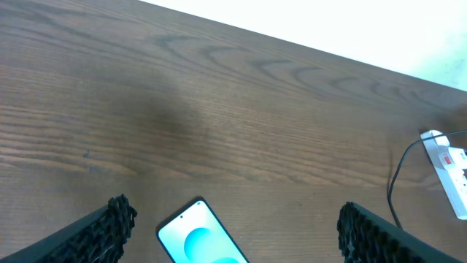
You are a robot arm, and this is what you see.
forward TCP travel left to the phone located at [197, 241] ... 14.0 cm
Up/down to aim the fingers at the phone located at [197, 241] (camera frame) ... Down
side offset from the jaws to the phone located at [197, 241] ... 4.9 cm left
